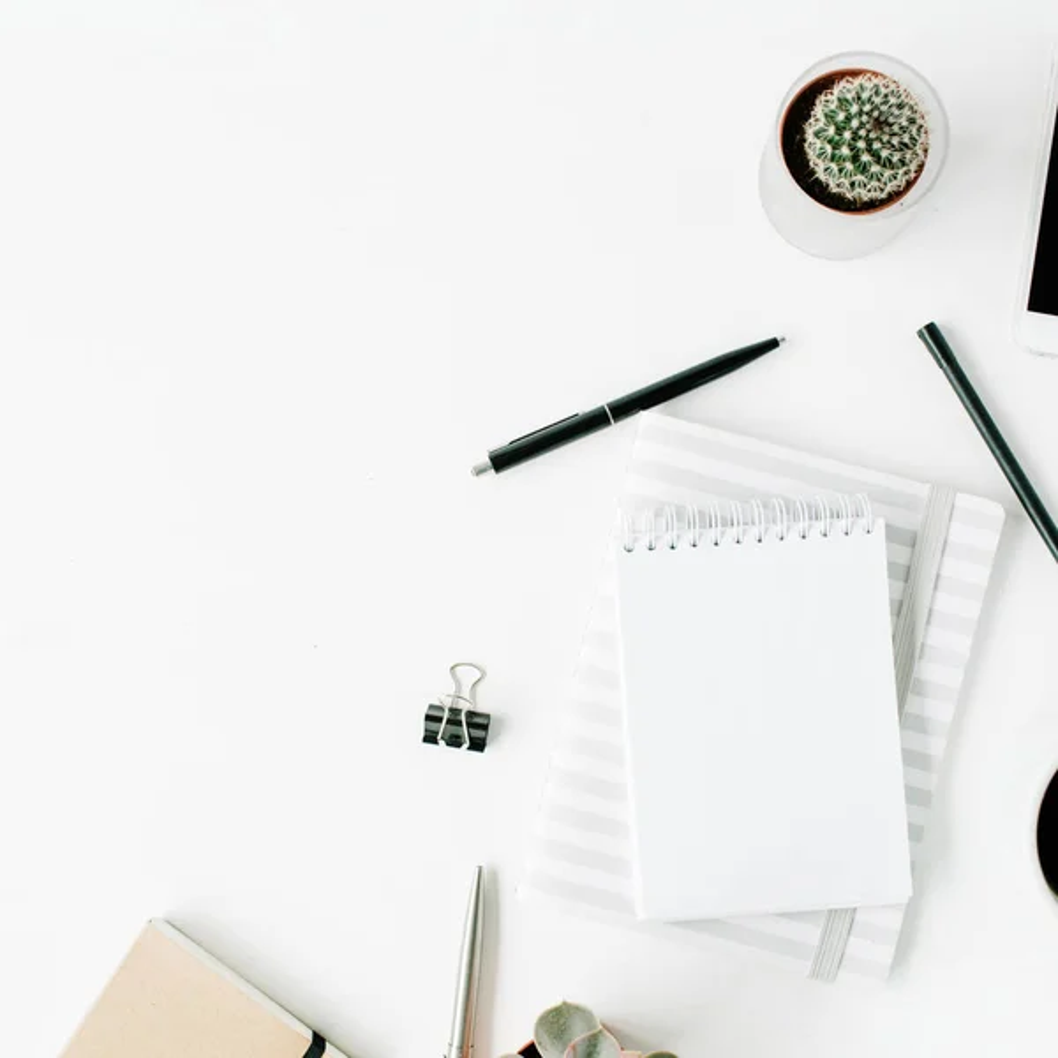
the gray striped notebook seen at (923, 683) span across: 0.153 metres.
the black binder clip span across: 0.025 metres.
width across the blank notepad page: 0.104 metres.
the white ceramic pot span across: 0.064 metres.
